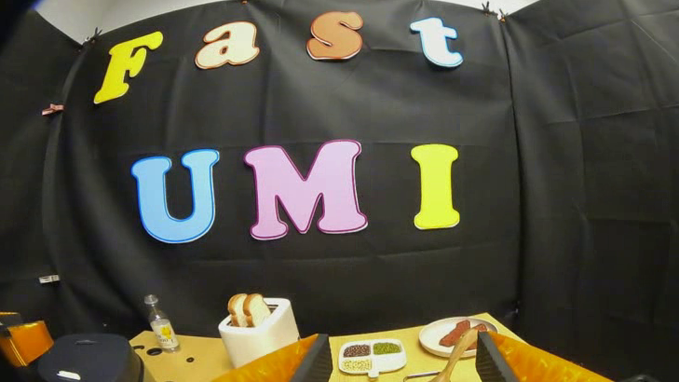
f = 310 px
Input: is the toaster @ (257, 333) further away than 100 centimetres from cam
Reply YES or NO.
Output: NO
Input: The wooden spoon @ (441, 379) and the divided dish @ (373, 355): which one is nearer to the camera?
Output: the wooden spoon
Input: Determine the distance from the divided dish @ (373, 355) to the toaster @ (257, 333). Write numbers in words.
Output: twenty-eight centimetres
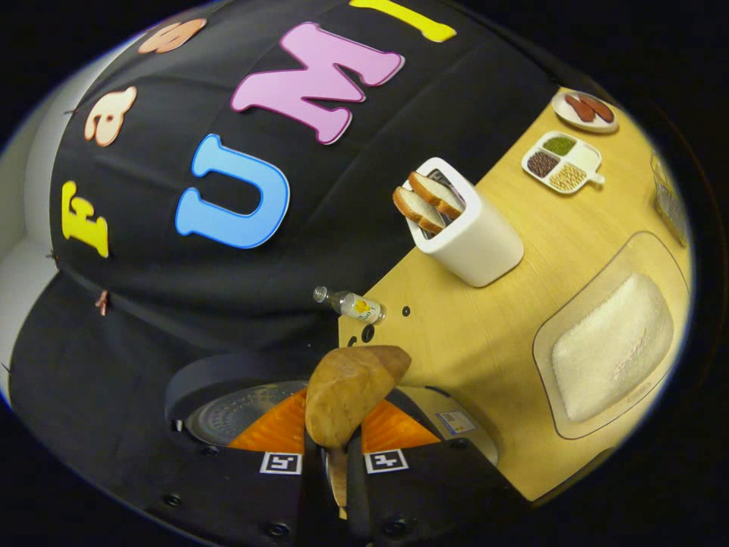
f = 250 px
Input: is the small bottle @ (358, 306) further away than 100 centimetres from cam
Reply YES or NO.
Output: NO
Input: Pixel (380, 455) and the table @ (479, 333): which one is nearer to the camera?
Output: pixel (380, 455)
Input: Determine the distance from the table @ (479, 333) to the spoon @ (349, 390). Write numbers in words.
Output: thirty-six centimetres
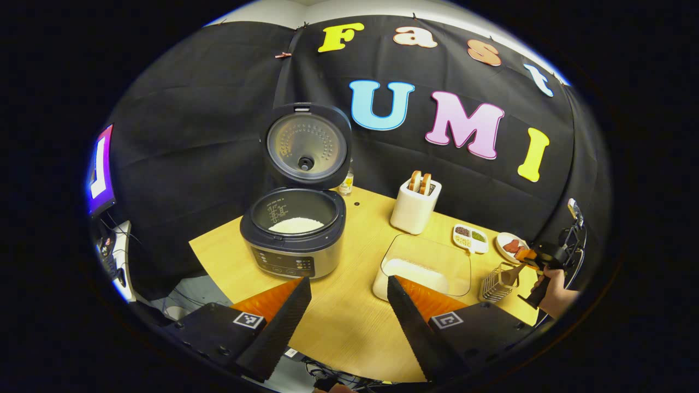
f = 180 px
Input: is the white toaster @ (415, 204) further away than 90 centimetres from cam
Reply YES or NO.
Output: NO
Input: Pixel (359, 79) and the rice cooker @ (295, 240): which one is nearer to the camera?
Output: the rice cooker @ (295, 240)
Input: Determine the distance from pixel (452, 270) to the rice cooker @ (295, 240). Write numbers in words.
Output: forty-three centimetres
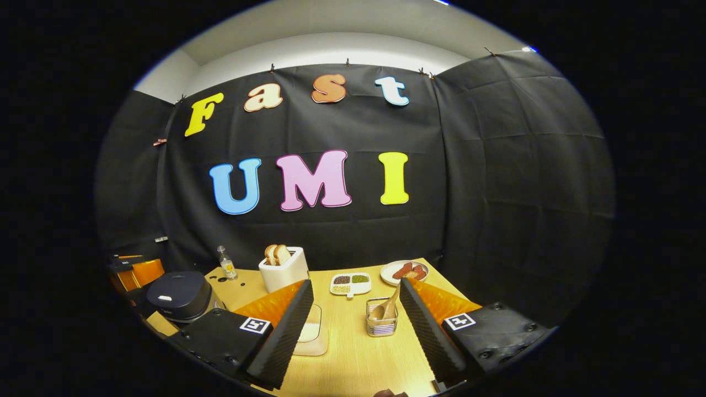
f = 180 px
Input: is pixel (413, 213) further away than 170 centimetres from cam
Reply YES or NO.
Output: NO
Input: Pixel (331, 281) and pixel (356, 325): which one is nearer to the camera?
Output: pixel (356, 325)
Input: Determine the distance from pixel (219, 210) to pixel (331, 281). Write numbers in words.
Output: seventy-three centimetres
